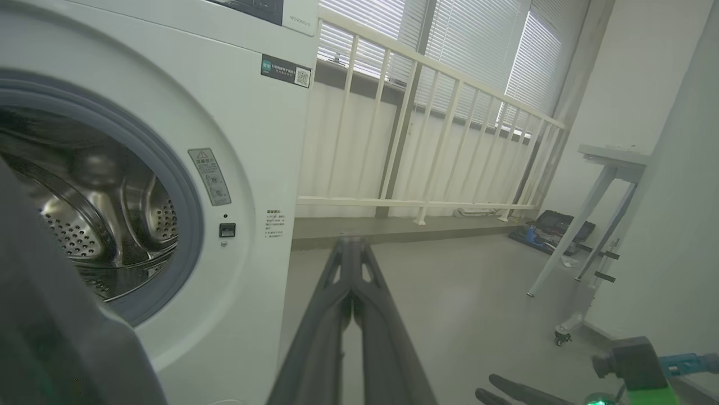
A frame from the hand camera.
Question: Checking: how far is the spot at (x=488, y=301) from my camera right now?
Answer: ~1.27 m

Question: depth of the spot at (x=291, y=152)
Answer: ~0.39 m

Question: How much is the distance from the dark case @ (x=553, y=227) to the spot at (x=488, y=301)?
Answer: ~1.48 m

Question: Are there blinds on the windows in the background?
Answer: Yes, there are.

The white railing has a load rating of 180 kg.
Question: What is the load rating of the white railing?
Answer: The load rating of the white railing is 180 kg.

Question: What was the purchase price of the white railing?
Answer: The purchase price of the railing cannot be determined from the photo.

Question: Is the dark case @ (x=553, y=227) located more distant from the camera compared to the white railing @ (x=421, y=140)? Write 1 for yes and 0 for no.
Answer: 1

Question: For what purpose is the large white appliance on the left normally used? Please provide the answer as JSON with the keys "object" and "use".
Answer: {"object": "washing machine", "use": "washing clothes and other laundry"}

